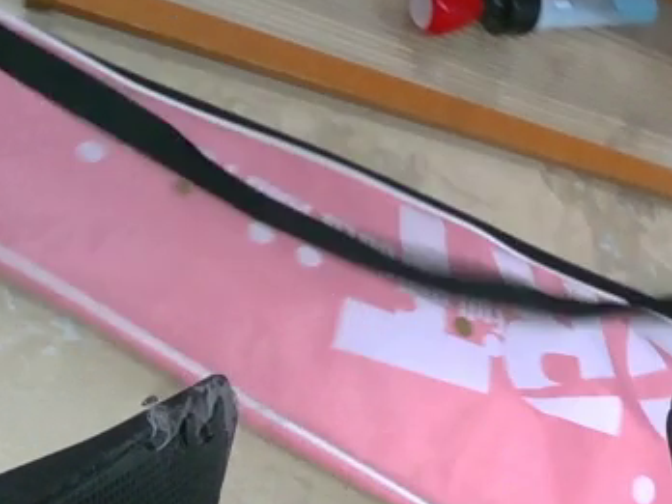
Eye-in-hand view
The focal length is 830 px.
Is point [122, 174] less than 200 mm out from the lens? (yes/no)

No

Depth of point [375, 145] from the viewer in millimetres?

479 mm

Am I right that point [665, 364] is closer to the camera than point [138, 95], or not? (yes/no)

No

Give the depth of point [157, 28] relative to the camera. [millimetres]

423 mm

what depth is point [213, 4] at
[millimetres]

459 mm

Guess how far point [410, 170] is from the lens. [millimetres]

483 mm

